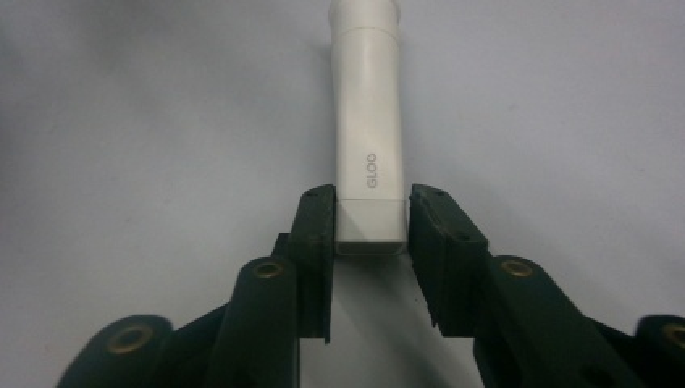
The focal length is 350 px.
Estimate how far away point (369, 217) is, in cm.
8.3
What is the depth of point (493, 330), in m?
0.061
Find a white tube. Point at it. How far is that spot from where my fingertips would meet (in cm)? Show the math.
Where the fingertips would meet: at (369, 220), depth ≈ 11.2 cm
White tube: at (369, 138), depth ≈ 8.9 cm
Ahead = object depth − fingertip depth = 8.9 − 11.2 = -2.3 cm
Right of the fingertips ≈ -0.2 cm
Down from the fingertips ≈ -2.3 cm
Total distance = √(ahead² + right² + down²) = √((-2.3)² + (-0.2)² + (-2.3)²) = 3.3 cm
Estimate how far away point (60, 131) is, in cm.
12.7
